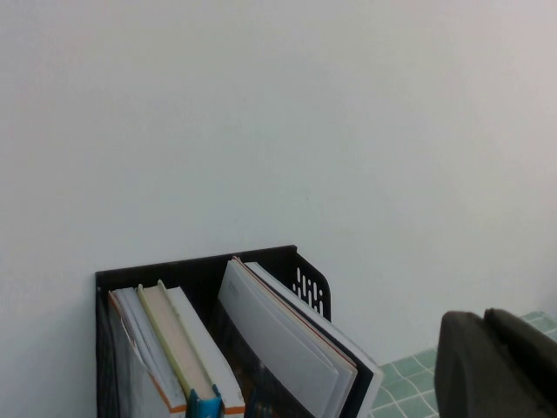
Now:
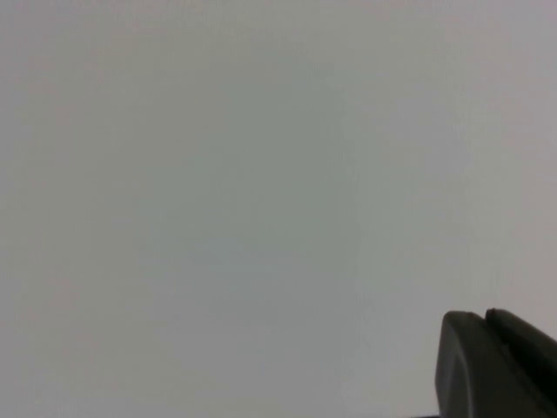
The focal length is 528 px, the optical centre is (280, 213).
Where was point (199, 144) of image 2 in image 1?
out of view
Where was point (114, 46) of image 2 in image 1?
out of view
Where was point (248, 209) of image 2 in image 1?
out of view
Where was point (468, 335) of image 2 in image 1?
on the gripper
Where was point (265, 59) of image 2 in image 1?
out of view
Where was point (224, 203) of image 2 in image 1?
out of view
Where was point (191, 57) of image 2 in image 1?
out of view
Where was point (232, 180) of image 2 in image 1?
out of view
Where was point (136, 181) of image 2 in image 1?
out of view
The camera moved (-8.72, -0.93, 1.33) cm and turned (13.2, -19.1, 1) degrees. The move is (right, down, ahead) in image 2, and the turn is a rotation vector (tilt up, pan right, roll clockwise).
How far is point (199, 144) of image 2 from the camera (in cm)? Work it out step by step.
Match in image 1: out of view, so can't triangulate
Depth: about 42.1 cm
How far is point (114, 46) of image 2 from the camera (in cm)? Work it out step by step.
Match in image 1: out of view, so can't triangulate
Depth: about 40.7 cm
